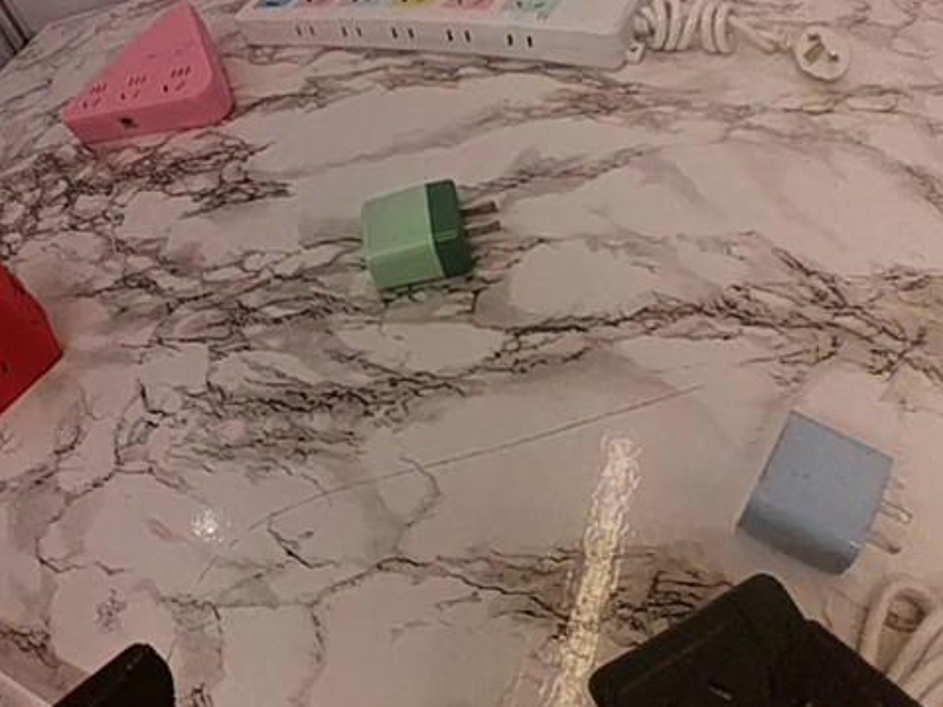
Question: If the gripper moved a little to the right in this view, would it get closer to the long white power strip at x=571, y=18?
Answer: Yes

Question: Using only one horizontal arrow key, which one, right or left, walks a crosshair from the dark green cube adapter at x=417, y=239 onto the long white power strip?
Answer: Right

